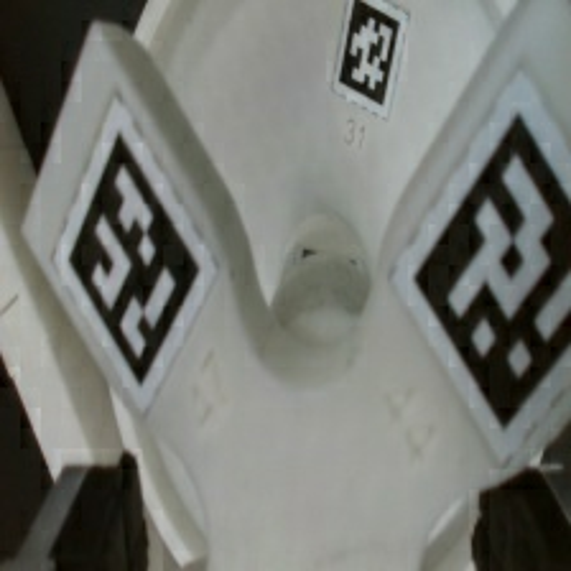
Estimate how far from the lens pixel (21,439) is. about 0.217 meters
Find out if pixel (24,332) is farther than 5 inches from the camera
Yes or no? yes
